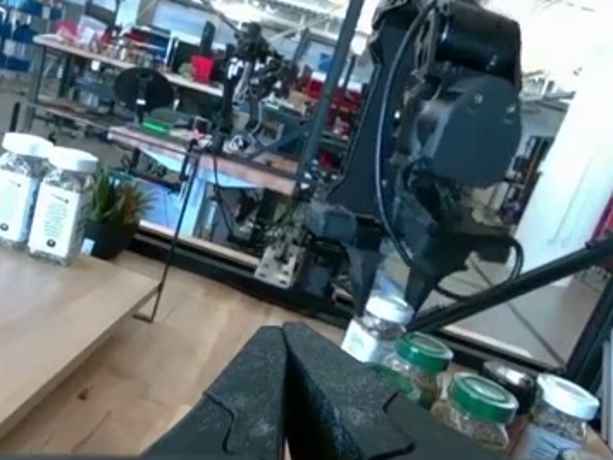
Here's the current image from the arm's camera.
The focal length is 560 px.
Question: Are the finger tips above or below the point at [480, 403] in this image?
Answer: above

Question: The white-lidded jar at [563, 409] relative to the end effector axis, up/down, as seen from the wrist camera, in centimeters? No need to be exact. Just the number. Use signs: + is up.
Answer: -20

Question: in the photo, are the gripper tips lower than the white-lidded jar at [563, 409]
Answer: no

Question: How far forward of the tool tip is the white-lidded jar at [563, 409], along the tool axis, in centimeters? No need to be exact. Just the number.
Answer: 25

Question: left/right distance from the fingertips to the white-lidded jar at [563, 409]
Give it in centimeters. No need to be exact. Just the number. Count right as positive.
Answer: +24

